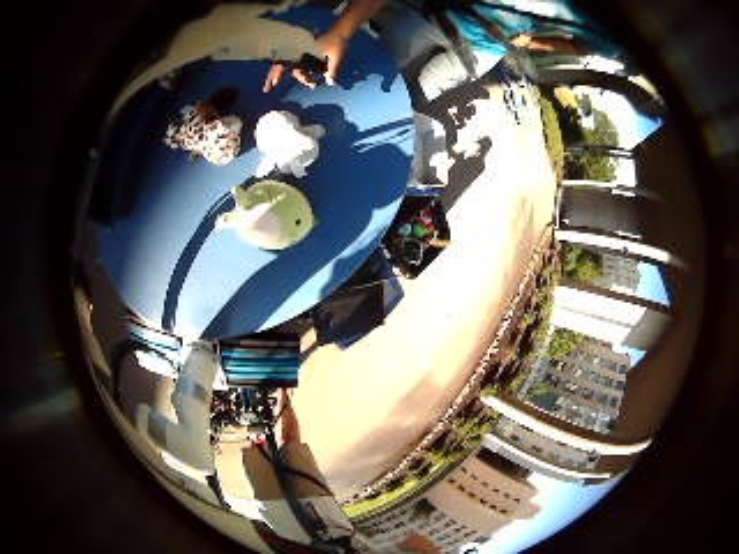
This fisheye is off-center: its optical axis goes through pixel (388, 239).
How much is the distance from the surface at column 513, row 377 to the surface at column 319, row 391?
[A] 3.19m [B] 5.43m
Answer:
B
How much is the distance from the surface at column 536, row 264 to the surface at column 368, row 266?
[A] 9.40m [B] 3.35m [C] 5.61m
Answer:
C
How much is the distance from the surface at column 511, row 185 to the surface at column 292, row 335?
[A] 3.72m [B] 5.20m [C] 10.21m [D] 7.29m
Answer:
A
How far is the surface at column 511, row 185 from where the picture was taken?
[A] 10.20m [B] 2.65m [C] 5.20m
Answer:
B
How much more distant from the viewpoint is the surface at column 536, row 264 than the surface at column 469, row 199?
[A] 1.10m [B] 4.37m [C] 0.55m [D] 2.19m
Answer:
D
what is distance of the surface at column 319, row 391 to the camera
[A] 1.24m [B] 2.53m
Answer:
A
